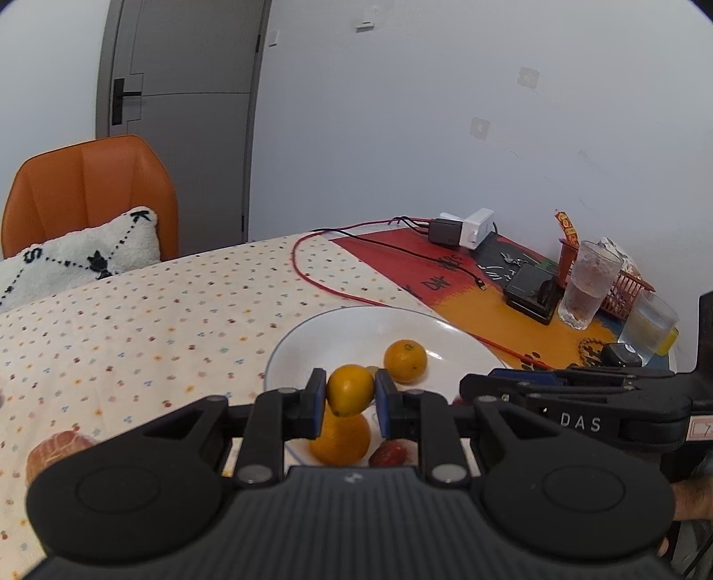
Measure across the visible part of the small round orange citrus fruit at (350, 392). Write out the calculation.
Real size: about 2.3 cm
Opposite edges: (350, 364), (350, 416)
Size in pixels = 416 - 364 = 52 px
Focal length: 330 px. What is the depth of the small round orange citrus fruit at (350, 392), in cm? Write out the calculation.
Distance = focal length * real size / size in pixels = 330 * 2.3 / 52 = 14.6 cm
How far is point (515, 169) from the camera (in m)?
0.723
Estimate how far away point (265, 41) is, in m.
1.371
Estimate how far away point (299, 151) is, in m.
1.382
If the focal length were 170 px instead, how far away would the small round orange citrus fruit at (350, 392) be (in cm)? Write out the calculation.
Distance = focal length * real size / size in pixels = 170 * 2.3 / 52 = 7.5 cm
